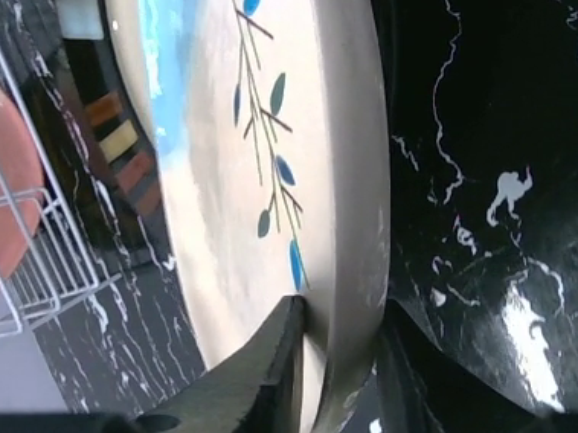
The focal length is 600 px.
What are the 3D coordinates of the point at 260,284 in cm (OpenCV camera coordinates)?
(-0.9, 2.1, 18.9)

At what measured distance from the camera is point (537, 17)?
0.523ft

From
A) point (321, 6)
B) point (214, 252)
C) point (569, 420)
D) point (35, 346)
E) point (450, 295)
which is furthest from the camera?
point (35, 346)

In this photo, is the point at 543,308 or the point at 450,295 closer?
the point at 543,308

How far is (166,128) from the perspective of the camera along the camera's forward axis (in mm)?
253

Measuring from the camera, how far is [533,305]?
0.19m

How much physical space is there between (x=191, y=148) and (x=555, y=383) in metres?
0.16

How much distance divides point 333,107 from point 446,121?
0.320ft

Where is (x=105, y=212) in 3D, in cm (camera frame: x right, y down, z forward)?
(-12.6, -0.2, 42.8)

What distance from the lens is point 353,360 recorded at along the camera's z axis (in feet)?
0.40

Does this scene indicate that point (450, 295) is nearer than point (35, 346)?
Yes

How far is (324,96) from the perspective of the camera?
106 mm

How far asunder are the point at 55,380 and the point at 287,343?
0.66 metres

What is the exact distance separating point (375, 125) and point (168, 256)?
28.7 cm

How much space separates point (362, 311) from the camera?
0.387ft

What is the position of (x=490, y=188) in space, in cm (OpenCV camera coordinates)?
(6.5, -0.9, 18.8)

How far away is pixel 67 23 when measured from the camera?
12.54 inches

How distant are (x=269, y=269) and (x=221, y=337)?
2.59 inches

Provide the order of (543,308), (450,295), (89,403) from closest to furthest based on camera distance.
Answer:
(543,308), (450,295), (89,403)

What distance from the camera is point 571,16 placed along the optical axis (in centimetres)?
15.2

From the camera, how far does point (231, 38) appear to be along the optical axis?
17.6 centimetres

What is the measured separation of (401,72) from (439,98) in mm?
17

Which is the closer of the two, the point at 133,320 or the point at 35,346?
the point at 133,320
